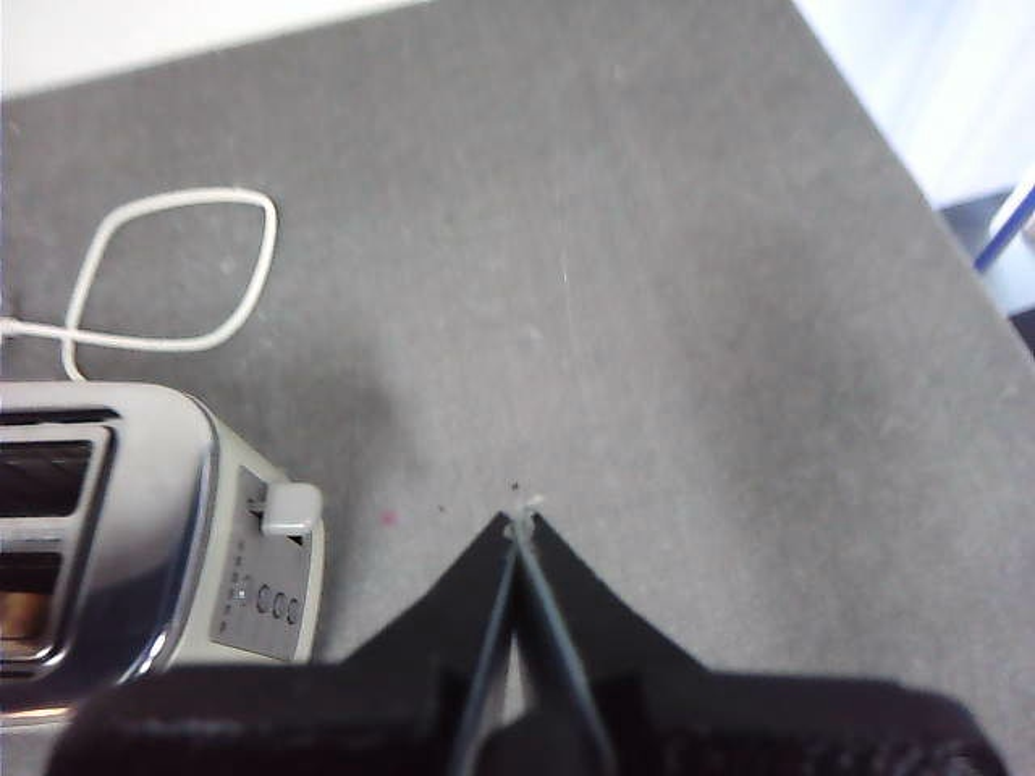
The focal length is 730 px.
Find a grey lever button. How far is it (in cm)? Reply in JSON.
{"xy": [287, 510], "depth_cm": 36.7}
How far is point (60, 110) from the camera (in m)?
0.69
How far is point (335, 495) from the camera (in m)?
0.51
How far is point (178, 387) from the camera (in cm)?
54.8
